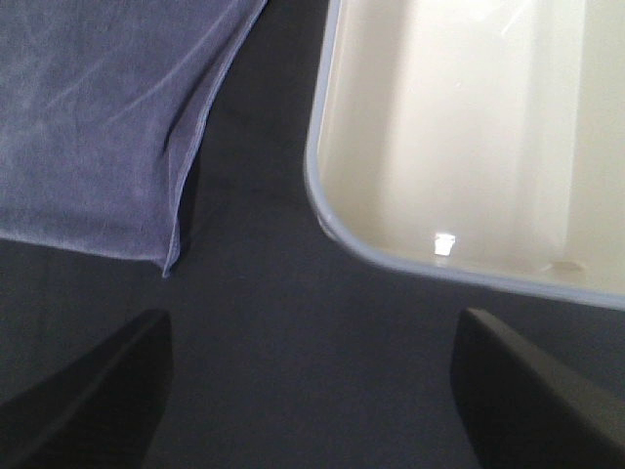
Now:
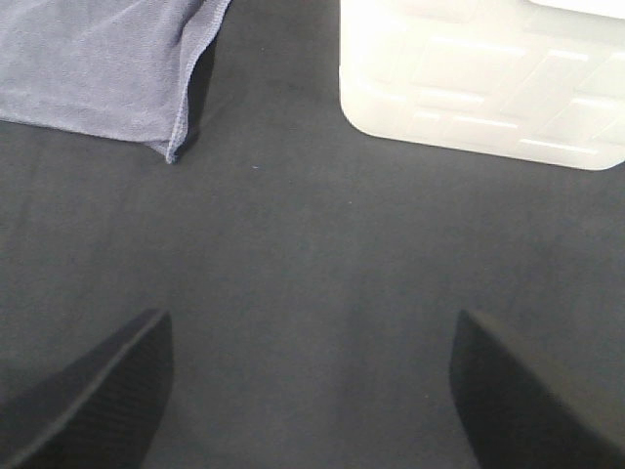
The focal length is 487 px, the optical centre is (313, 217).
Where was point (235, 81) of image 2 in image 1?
[220, 191]
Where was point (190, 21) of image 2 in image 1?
[174, 130]
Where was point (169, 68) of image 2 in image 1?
[158, 180]
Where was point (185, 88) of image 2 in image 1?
[175, 208]
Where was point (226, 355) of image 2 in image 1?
[226, 441]
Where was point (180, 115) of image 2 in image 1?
[173, 236]
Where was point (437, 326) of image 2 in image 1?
[397, 410]
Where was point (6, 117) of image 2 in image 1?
[12, 235]
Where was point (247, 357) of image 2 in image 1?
[243, 442]
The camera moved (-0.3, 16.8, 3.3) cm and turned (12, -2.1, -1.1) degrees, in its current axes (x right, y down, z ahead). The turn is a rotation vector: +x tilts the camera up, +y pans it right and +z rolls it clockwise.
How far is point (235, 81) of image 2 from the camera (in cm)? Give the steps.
Match in image 1: (220, 191)
Lens distortion: small
Without the rotation = (220, 191) rotated by (-12, 2.1, 1.1) degrees = (237, 292)
Disparity in y = 292 - 81 = 211 px
Pixels from centre = 292 - 217 = 75 px
Depth = (focal length * move down - pixels from centre * move ahead) / disparity = (487 * 16.8 - 75 * 3.3) / 211 = (8181.6 - 247.5) / 211 = 7934.1 / 211 = 37.6 cm
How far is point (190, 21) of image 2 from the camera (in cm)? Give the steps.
Match in image 1: (174, 130)
Lens distortion: small
Without the rotation = (174, 130) rotated by (-12, 2.1, 1.1) degrees = (196, 231)
Disparity in y = 231 - 21 = 210 px
Pixels from centre = 231 - 217 = 14 px
Depth = (focal length * move down - pixels from centre * move ahead) / disparity = (487 * 16.8 - 14 * 3.3) / 210 = (8181.6 - 46.2) / 210 = 8135.4 / 210 = 38.7 cm
